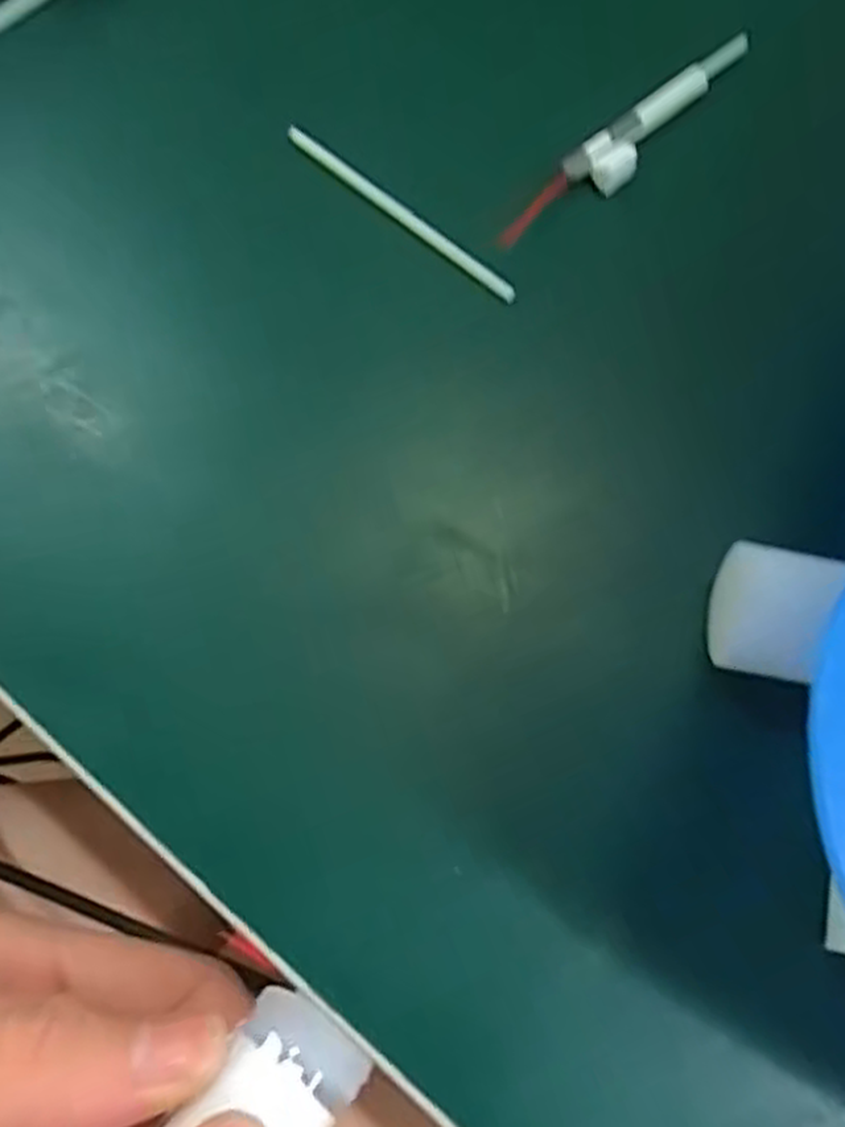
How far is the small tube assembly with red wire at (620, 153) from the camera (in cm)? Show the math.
Edge pixels: (502, 249), (749, 41)
Physical span ≈ 7.0 cm
Apparent span = √((749 - 502)² + (249 - 41)²) = 323 px
Focal length ≈ 870 px
Depth = focal length × physical span / apparent span = 870 × 7.0 / 323 = 18.9 cm
